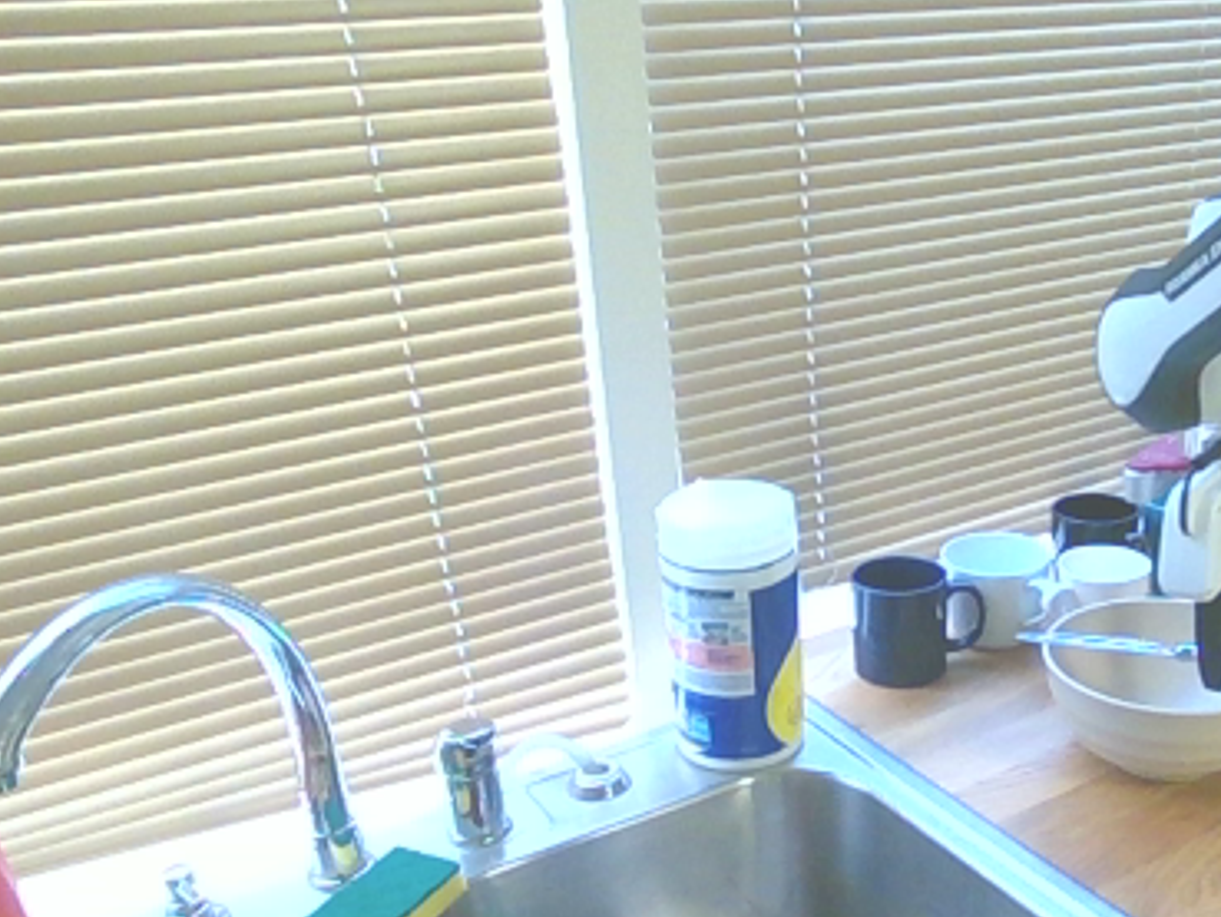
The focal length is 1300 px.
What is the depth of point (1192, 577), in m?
0.850
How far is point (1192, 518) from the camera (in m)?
0.841
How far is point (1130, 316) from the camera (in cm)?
74.8
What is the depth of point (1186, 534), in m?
0.846
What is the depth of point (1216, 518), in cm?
84.1
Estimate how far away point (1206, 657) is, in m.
0.931
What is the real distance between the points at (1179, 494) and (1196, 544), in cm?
3.6
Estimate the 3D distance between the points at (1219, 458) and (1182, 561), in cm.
7.5
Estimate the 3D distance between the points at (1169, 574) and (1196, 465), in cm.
7.4
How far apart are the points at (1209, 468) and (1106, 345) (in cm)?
14.2
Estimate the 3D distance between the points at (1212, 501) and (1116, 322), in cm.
15.0
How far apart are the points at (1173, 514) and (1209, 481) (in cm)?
3.3
